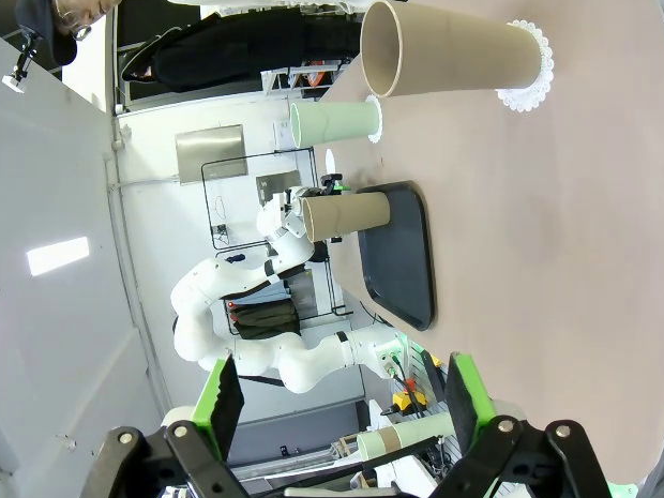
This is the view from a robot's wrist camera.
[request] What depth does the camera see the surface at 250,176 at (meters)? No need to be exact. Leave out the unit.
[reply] 4.42
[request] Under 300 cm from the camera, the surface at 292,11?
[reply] yes
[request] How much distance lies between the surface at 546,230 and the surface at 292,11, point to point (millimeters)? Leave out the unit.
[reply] 2420
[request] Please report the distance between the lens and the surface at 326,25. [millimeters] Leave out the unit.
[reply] 2355
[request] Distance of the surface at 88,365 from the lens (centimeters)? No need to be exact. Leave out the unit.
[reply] 267
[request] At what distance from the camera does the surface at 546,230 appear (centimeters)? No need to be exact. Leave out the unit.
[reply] 35
